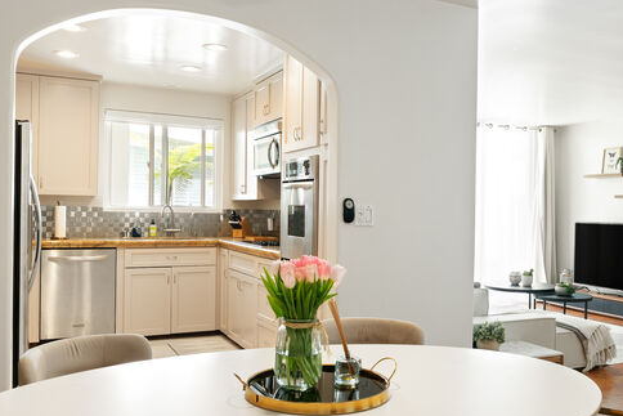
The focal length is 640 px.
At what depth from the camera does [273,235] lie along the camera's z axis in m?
6.67

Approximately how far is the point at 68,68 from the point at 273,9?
3243 millimetres

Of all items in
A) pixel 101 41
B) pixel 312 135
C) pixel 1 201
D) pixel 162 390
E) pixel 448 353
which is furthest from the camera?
pixel 101 41

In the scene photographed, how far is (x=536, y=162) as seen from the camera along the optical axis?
8.73 meters

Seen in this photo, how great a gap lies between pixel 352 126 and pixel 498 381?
6.25 ft

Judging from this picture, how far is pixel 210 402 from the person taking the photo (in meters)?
1.58

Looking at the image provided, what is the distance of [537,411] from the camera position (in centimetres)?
150

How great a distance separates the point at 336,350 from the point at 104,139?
4.82 metres

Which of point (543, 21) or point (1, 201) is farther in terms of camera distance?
point (543, 21)

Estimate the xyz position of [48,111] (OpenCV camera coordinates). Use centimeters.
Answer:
(-229, -85, 582)

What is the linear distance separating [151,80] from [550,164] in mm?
5458

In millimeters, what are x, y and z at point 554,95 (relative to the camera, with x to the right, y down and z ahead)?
(2538, -1165, 6524)

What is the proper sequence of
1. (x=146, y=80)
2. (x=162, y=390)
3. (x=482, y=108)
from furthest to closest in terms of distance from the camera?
1. (x=482, y=108)
2. (x=146, y=80)
3. (x=162, y=390)

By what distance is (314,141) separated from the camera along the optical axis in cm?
399

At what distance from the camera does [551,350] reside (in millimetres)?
4564

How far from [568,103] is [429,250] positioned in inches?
166

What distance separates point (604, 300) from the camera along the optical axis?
752cm

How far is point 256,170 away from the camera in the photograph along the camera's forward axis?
18.8ft

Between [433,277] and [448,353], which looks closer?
[448,353]

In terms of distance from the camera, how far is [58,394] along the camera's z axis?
1637 millimetres

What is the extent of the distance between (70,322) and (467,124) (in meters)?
3.75

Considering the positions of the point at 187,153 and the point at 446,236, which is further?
the point at 187,153

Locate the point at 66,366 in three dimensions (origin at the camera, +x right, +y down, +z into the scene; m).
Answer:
(-0.77, 0.50, 2.11)
